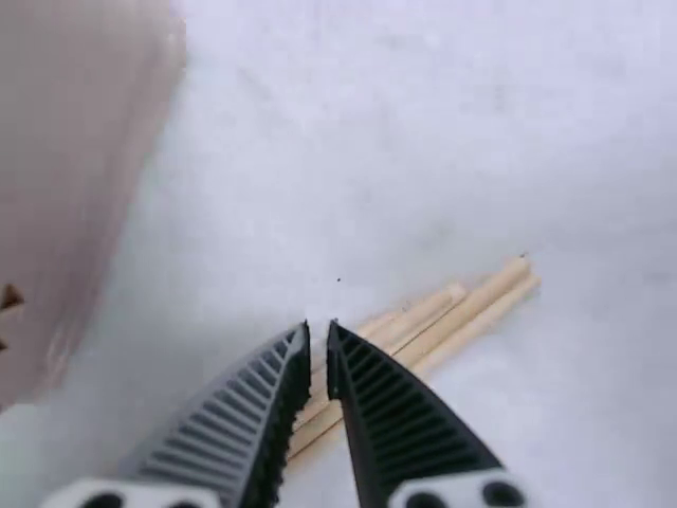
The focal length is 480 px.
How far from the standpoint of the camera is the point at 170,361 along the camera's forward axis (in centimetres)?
16.5

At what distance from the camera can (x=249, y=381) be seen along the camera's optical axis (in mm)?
106

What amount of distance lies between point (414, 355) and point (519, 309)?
35 mm

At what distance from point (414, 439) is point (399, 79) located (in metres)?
0.10

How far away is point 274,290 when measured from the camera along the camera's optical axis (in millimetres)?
155

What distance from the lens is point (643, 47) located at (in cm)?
12.6

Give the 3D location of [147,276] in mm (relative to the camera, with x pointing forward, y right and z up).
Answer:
(159, -64, -7)

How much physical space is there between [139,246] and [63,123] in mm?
55

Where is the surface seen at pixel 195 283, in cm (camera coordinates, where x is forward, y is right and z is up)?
(15.8, -4.7, -0.9)

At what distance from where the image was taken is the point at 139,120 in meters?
0.14

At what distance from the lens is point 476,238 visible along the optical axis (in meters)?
0.14

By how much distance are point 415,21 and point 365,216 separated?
0.06 m

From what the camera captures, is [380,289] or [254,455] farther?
[380,289]

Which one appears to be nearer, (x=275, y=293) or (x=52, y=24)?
(x=52, y=24)

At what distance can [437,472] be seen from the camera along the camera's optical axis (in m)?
0.08

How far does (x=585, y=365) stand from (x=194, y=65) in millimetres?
148

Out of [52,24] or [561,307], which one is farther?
[561,307]

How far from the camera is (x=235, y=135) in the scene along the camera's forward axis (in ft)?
0.47

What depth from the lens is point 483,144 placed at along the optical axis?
137mm

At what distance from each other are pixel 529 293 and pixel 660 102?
0.06m

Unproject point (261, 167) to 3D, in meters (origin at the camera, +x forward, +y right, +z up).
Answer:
(0.146, -0.024, 0.027)
